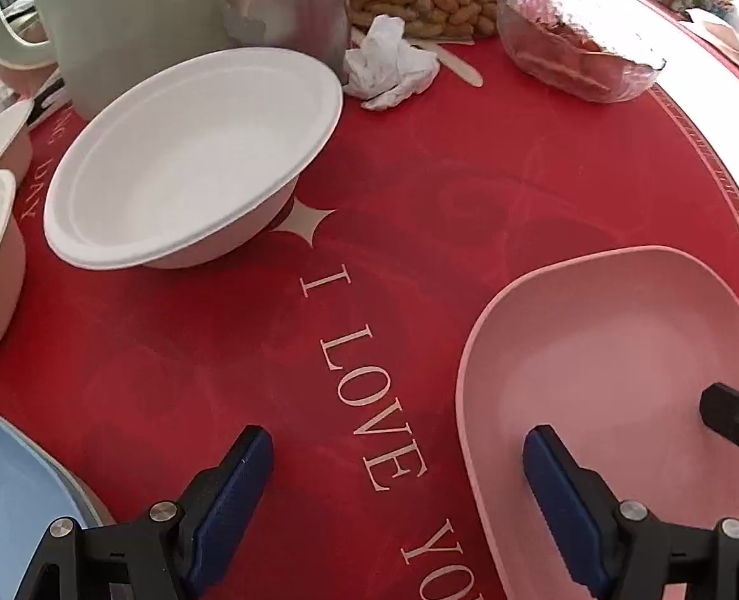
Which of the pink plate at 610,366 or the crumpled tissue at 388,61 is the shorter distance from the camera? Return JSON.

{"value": "pink plate"}

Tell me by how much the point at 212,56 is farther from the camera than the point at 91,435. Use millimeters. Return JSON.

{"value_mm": 40}

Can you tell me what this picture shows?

Robot gripper fingers reach over a red table covering with a white bowl, a pink plate, a crumpled tissue, peanuts and other dishes on it.

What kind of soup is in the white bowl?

None; the white bowl is empty.

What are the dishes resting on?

They are on a red surface printed with pale lettering.

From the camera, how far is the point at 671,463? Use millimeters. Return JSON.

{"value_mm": 103}

